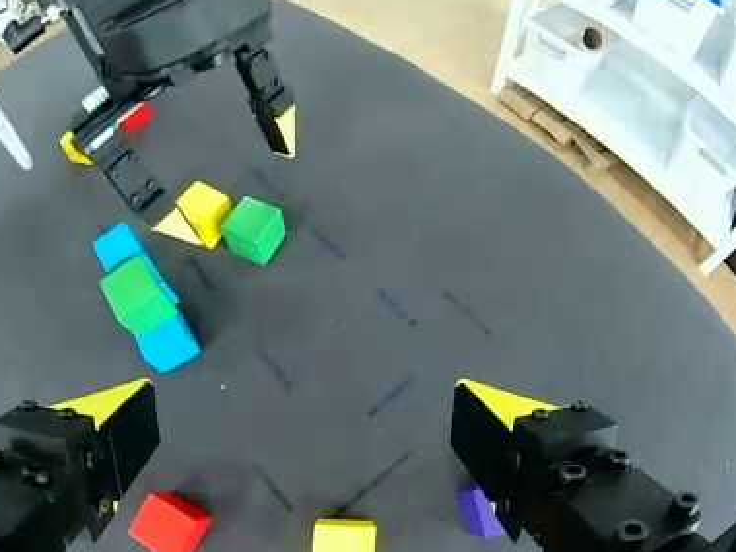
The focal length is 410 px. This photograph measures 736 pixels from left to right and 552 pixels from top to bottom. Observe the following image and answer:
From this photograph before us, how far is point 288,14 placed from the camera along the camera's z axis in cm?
45.2

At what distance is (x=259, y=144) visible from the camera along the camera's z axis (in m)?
0.33

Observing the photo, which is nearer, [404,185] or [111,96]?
[111,96]

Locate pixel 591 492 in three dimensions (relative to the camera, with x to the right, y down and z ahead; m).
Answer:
(0.040, 0.038, 0.056)

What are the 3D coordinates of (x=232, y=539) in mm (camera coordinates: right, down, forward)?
(-71, 153, 190)

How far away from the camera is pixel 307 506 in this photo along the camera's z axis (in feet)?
0.67

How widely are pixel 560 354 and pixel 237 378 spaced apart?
21.1 centimetres

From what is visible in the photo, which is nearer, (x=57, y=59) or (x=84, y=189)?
(x=84, y=189)

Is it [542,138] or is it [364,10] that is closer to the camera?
[542,138]

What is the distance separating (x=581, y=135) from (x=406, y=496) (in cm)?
156.3

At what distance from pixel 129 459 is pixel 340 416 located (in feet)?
0.53

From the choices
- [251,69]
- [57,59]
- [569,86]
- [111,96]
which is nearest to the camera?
[111,96]

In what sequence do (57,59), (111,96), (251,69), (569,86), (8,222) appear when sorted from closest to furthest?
(111,96) < (251,69) < (8,222) < (57,59) < (569,86)

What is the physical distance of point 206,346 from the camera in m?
0.25

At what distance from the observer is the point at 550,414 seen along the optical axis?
0.08 meters

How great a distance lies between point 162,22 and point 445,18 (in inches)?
87.08

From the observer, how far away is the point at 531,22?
1189mm

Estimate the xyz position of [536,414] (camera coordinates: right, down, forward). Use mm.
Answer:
(38, 31, 82)

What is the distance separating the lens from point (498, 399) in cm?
9.6

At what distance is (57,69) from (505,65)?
4.975 ft

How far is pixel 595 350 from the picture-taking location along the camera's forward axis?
0.26 metres

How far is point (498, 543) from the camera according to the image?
0.20m

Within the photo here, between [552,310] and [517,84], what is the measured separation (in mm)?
1570
